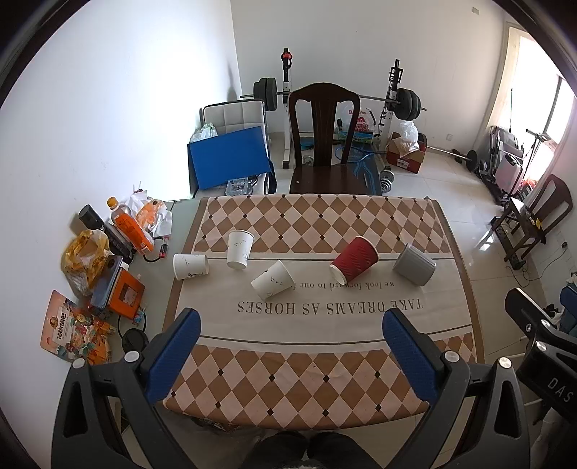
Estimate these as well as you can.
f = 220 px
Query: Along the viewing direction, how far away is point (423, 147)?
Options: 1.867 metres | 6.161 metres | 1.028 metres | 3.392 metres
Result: 1.867 metres
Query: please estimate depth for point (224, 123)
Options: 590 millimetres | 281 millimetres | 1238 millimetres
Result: 1238 millimetres
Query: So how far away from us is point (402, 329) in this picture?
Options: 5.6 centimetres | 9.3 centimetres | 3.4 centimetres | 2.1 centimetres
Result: 9.3 centimetres
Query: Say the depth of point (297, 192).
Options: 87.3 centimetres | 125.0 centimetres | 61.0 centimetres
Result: 125.0 centimetres
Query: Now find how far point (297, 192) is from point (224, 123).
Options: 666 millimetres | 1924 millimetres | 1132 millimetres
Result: 666 millimetres
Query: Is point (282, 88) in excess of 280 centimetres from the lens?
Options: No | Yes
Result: No
